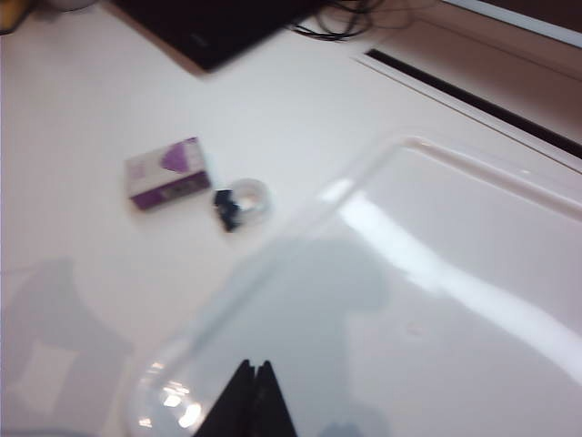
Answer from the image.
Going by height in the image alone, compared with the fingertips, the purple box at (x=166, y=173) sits higher.
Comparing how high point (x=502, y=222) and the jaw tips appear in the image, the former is higher.
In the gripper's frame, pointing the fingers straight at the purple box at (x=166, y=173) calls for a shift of 119 mm left and 87 mm down.
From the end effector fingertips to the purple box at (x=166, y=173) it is 325 mm.
